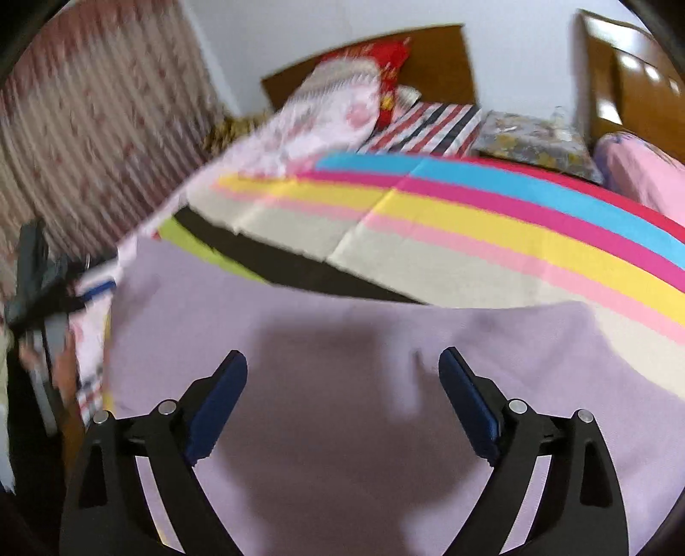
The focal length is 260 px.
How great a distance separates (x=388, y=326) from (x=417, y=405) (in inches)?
2.04

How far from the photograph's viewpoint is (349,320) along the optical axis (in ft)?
0.56

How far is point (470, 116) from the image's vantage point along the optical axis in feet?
2.91

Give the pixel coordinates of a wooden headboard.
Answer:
(436, 56)

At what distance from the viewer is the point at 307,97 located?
1.08 meters

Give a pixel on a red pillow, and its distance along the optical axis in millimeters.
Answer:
[388,72], 915 millimeters

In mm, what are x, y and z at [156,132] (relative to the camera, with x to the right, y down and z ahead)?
(-1399, -1138, 1353)

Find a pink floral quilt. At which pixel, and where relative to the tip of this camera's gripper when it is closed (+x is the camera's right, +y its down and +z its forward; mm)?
[325, 116], offset (-76, -735, 802)

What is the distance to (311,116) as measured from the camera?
1021mm

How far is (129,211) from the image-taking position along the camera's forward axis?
135.9 cm

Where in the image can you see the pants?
[343,385]

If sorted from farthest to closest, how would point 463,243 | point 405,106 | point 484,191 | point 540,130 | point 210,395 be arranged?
point 405,106
point 540,130
point 484,191
point 463,243
point 210,395

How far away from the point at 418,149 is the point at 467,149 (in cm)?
25.0

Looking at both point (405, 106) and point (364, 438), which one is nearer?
point (364, 438)

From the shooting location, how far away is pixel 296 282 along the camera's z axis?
0.22m

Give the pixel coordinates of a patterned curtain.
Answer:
[85,128]

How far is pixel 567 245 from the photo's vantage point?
0.524 ft

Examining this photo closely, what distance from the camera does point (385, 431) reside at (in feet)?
0.40

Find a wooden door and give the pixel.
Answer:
(634,81)

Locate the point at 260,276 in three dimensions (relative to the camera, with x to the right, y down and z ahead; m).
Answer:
(-0.078, -0.008, 0.242)

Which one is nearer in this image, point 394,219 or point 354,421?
point 354,421

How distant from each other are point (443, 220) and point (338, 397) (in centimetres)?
17.4

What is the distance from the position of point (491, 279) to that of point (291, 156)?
86.4 centimetres
